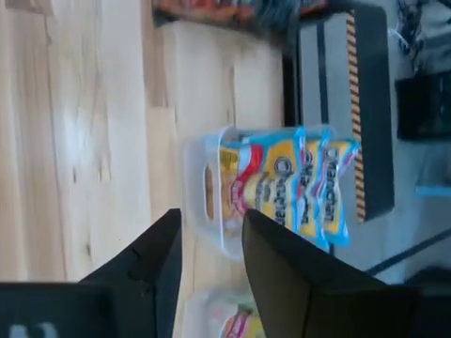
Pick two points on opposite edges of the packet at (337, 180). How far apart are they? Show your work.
Actual size ~ 12.7 cm
Edges: (330, 242), (343, 140)
Size in pixels = sqrt((343 - 330)**2 + (242 - 140)**2) = 103 px
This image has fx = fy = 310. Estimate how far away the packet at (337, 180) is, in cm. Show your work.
Depth = focal length * actual size / size in pixels = 310 * 12.7 / 103 = 38.2 cm
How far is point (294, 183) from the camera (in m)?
0.336
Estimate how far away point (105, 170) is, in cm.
32.7
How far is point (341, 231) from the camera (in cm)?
37.5
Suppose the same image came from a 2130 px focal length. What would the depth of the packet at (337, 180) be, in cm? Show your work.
Depth = focal length * actual size / size in pixels = 2130 * 12.7 / 103 = 262.6 cm
